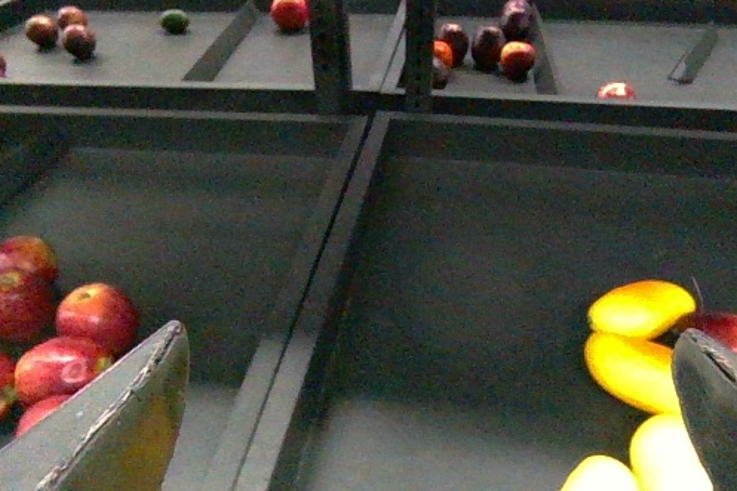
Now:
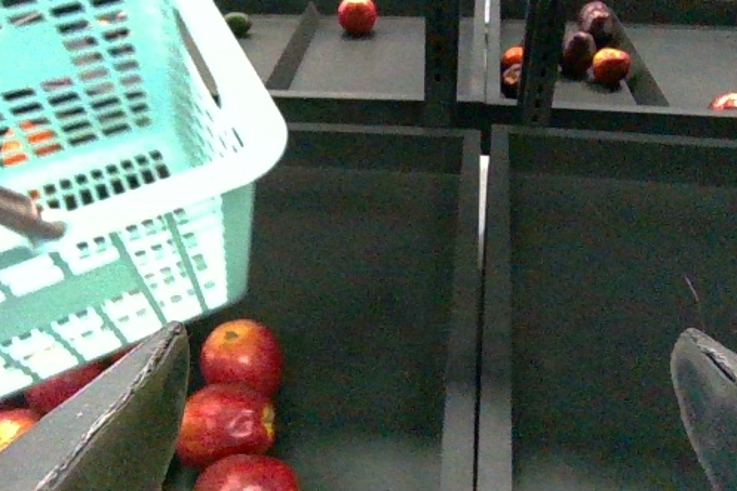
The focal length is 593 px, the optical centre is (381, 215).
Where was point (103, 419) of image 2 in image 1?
on the gripper
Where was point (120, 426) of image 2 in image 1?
on the gripper
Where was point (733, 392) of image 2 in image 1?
on the gripper
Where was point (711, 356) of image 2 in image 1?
on the gripper
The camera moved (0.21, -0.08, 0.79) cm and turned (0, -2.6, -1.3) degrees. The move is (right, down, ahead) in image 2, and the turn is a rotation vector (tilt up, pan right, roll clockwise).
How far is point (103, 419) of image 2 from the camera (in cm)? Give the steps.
Match in image 1: it moves with the camera, so can't triangulate
Estimated depth ≈ 7.4 cm
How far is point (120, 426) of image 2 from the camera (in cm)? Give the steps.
Match in image 1: it moves with the camera, so can't triangulate
Estimated depth ≈ 7.7 cm
